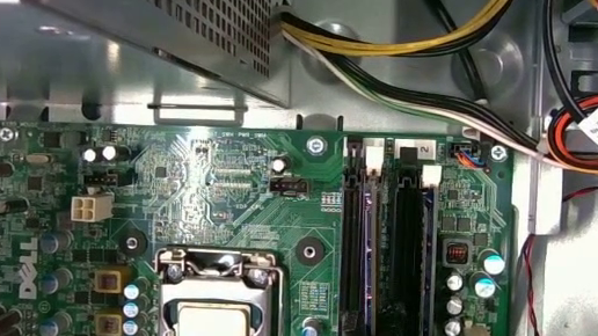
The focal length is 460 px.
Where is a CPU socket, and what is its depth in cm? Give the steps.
Pixel: (221, 319)
Edge pixels: (159, 325), (282, 322)
Size in pixels = sqrt((282 - 159)**2 + (325 - 322)**2) = 123 px
Actual size ~ 5.0 cm
Depth = focal length * actual size / size in pixels = 460 * 5.0 / 123 = 18.7 cm
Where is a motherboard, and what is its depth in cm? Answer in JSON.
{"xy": [152, 261], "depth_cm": 19.1}
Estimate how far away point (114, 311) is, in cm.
18.7
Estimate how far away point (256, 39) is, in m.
0.142
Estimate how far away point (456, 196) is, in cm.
18.3
